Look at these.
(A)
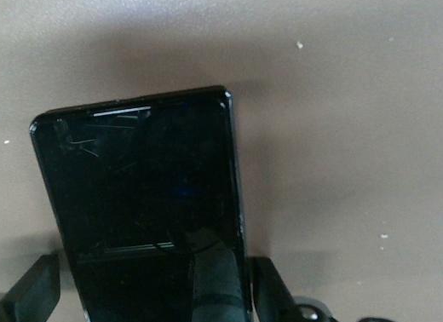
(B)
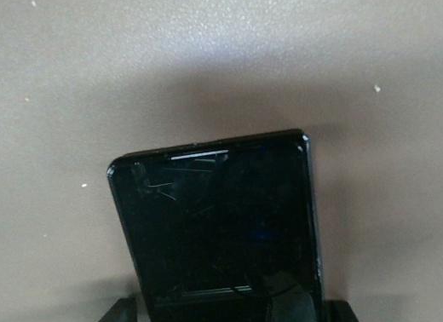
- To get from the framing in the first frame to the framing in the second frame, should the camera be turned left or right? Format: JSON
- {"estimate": "left"}
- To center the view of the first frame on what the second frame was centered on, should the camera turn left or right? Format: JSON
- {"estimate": "left"}
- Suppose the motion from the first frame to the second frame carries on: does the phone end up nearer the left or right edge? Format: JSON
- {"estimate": "right"}
